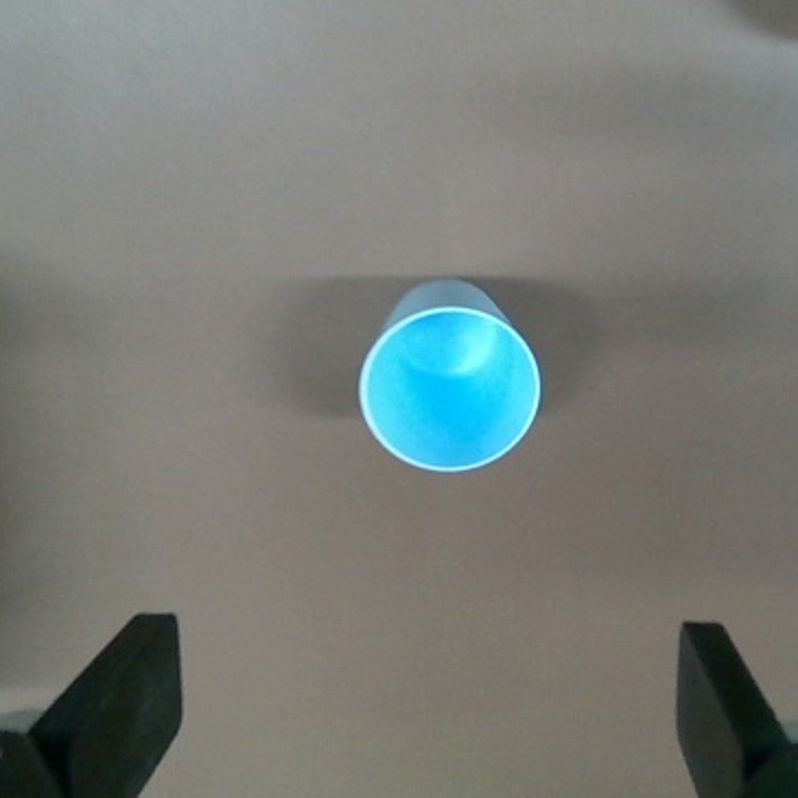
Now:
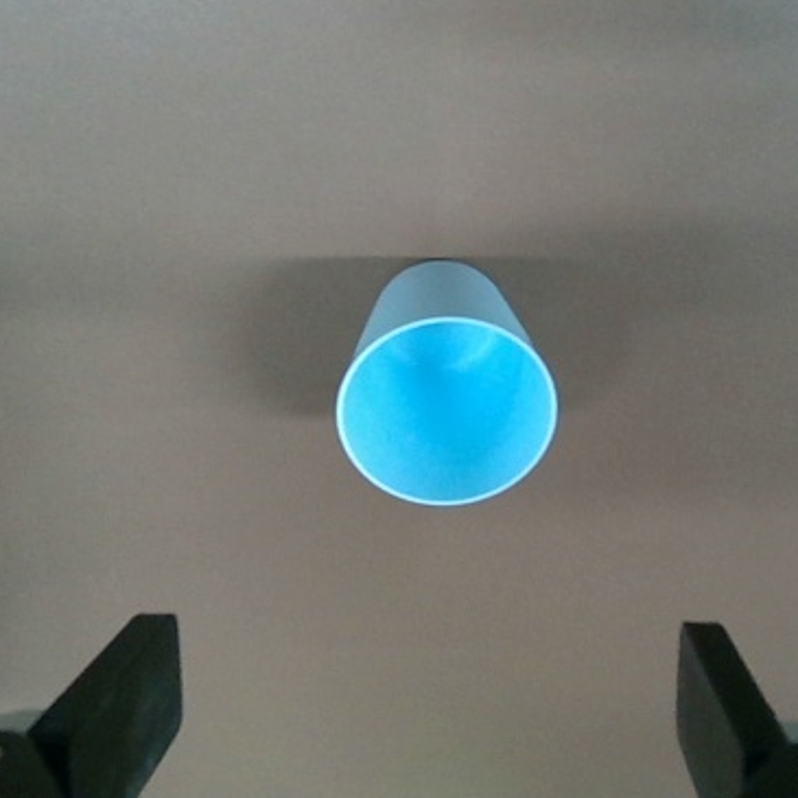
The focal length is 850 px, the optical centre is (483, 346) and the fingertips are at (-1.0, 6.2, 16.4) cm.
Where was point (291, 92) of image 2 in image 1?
[327, 142]
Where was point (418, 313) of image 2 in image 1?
[427, 305]
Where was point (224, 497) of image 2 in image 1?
[257, 487]
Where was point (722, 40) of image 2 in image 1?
[670, 100]
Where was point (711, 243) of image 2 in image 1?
[671, 268]
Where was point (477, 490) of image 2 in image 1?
[477, 458]
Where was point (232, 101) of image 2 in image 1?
[279, 149]
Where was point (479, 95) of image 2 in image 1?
[477, 145]
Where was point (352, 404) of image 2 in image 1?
[373, 384]
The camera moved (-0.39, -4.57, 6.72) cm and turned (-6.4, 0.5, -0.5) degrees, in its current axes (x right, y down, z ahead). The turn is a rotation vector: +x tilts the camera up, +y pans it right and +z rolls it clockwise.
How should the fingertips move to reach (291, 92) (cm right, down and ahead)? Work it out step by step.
In image 1: (327, 142)
Lens distortion: small
Corrected for the turn = (327, 142) rotated by (6.4, -0.5, 0.5) degrees = (316, 36)
Shift in y = 36 − 92 = -56 px
Pixels from centre = 36 − 346 = -310 px
Depth = (focal length × move down − pixels from centre × move ahead) ÷ shift = (850 × (-4.57) − (-310) × 6.72) ÷ (-56) = (-3884.5 − (-2083.2)) ÷ (-56) = -1801.3 ÷ (-56) = 32.2 cm
Right of the camera = (x − centre x) × depth ÷ focal length = (291 − 483) × 32.2 ÷ 850 = -7.3 cm
Down from the camera = (y − centre y) × depth ÷ focal length = (92 − 346) × 32.2 ÷ 850 = -9.6 cm
From the fingertips = (right, down, depth) − fingertips = (-7.3, -9.6, 32.2) − (-1.0, 6.2, 16.4) = (-6.3, -15.8, 15.8) cm
Between the fingers? no
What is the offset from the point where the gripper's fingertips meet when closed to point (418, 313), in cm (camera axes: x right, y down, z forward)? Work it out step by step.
In image 1: (427, 305)
Lens distortion: small
Corrected for the turn = (427, 305) rotated by (6.4, -0.5, 0.5) degrees = (420, 208)
Shift in y = 208 − 313 = -105 px
Pixels from centre = 208 − 346 = -138 px
Depth = (focal length × move down − pixels from centre × move ahead) ÷ shift = (850 × (-4.57) − (-138) × 6.72) ÷ (-105) = (-3884.5 − (-927.36)) ÷ (-105) = -2957.14 ÷ (-105) = 28.2 cm
Right of the camera = (x − centre x) × depth ÷ focal length = (418 − 483) × 28.2 ÷ 850 = -2.2 cm
Down from the camera = (y − centre y) × depth ÷ focal length = (313 − 346) × 28.2 ÷ 850 = -1.1 cm
From the fingertips = (right, down, depth) − fingertips = (-2.2, -1.1, 28.2) − (-1.0, 6.2, 16.4) = (-1.2, -7.3, 11.8) cm
Between the fingers? no
